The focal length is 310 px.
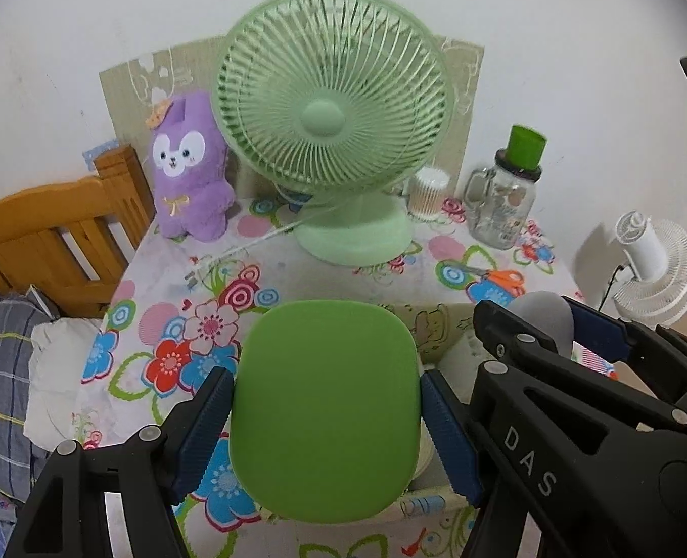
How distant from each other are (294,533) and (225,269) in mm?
330

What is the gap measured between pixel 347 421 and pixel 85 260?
2.581 feet

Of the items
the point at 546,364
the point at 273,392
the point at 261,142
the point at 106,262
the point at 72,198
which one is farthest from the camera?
the point at 106,262

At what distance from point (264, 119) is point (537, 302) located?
0.242 m

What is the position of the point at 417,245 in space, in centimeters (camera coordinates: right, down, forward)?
(10.8, -4.9, 44.3)

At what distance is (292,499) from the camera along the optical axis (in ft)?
0.294

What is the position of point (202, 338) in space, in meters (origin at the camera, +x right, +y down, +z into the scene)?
(-0.163, 0.068, 0.329)

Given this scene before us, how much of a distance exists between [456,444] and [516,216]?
41.0cm

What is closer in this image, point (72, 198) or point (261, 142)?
point (261, 142)

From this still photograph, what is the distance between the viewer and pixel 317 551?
18.8 cm

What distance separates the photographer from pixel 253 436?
102mm

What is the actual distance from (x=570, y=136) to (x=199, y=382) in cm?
73.5

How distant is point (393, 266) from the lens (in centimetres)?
41.5

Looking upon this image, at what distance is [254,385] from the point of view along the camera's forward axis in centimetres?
11.3

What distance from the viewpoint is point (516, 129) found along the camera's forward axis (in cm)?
33.4

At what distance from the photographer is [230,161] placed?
0.468 m

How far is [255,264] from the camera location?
411 millimetres

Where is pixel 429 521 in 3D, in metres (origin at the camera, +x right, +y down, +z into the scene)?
(0.082, 0.214, 0.207)

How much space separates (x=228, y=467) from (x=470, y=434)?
0.252 metres

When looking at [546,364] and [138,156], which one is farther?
[138,156]

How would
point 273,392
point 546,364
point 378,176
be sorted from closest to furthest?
point 546,364, point 273,392, point 378,176

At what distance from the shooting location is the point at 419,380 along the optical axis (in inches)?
4.50

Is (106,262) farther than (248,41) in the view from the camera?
Yes
